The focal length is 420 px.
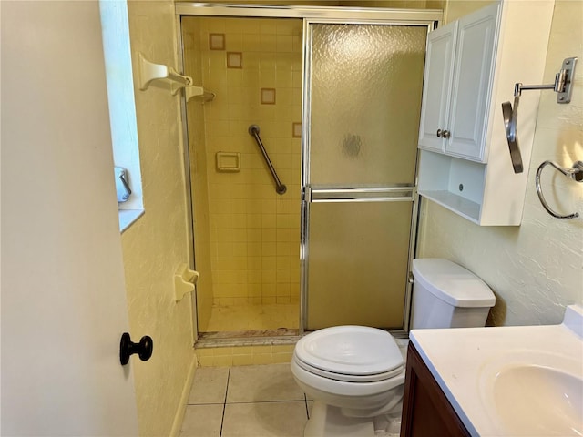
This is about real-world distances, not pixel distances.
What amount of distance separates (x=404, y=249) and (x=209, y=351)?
1.21 m

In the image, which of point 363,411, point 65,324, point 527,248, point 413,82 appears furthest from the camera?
point 413,82

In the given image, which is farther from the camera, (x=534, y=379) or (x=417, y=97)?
(x=417, y=97)

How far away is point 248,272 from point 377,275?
1.03 meters

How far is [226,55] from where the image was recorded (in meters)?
2.59

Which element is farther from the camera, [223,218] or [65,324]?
[223,218]

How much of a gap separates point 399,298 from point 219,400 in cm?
110

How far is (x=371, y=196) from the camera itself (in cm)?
217

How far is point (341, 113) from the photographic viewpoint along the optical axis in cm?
204

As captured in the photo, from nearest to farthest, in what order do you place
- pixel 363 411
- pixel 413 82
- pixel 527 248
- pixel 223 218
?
pixel 527 248
pixel 363 411
pixel 413 82
pixel 223 218

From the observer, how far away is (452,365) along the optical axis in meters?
1.00

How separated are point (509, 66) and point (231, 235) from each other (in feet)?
6.62

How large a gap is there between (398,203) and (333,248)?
0.42 m

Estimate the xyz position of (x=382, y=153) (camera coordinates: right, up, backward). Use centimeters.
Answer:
(46, 33, -212)

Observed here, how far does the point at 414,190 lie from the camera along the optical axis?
2178 millimetres

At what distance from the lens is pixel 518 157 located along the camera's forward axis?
1.19 m

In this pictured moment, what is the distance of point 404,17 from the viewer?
195cm

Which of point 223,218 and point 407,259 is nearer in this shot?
point 407,259

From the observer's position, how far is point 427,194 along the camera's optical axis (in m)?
1.93

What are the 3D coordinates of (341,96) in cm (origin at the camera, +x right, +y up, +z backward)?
(24, 59, -203)

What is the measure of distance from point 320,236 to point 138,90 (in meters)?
1.21

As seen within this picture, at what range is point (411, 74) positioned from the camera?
6.66 feet

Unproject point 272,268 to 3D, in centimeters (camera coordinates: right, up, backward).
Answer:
(-13, -36, -298)
